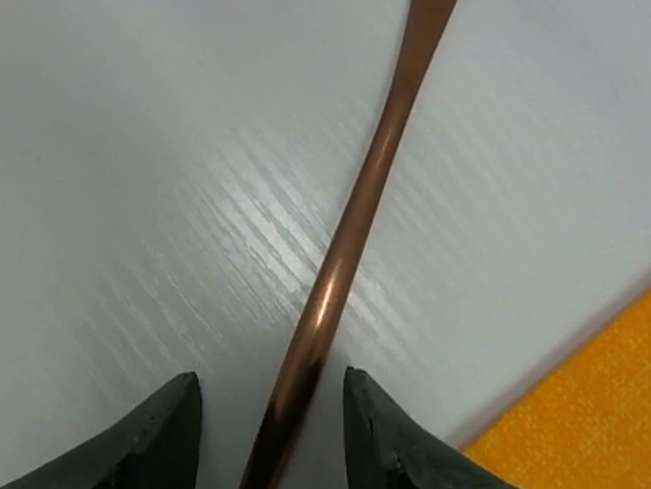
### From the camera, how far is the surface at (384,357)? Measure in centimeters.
Somewhere near 14.7 cm.

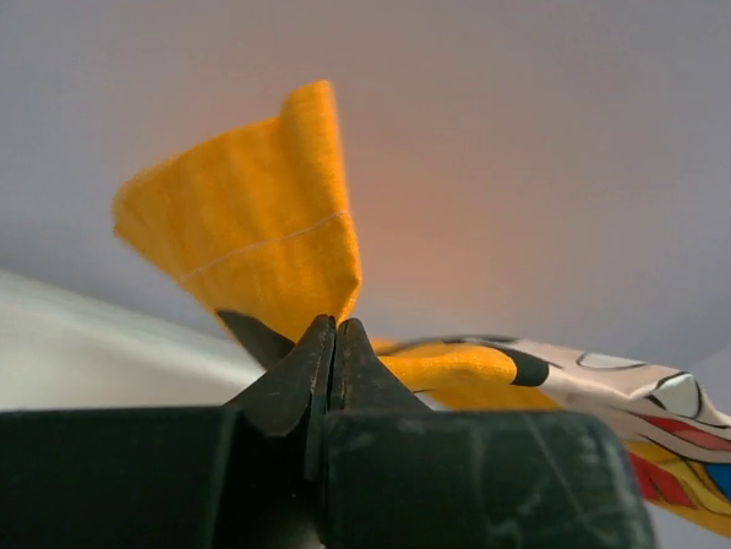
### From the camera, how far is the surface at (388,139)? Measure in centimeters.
Somewhere near 46.5 cm.

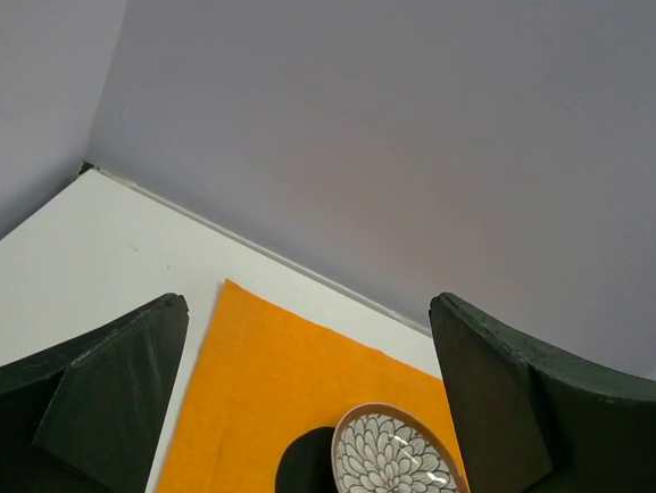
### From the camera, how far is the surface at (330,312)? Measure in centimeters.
Somewhere near 75.8 cm.

